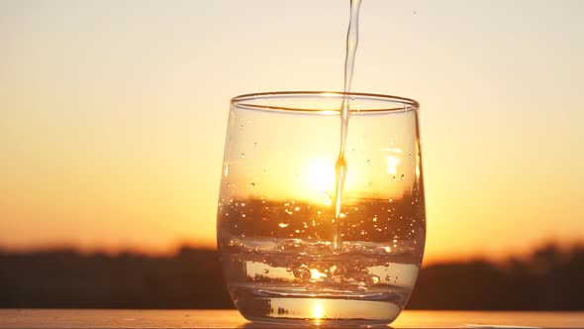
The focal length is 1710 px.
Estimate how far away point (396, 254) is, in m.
0.669
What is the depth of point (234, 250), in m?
0.676
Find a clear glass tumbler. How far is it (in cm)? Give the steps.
Location: (304, 209)
Endpoints: (320, 92), (322, 324)
Span in the image = √((322 - 320)² + (324 - 92)²) = 232 px
Physical span ≈ 9.0 cm
Depth = focal length · physical span / span in the image = 1710 · 9.0 / 232 = 66.3 cm
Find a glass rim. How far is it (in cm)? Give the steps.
Location: (325, 94)
Endpoints: (230, 100), (418, 104)
Span in the image = √((418 - 230)² + (104 - 100)²) = 188 px
Physical span ≈ 7.6 cm
Depth = focal length · physical span / span in the image = 1710 · 7.6 / 188 = 69.1 cm
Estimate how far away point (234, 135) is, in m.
0.690
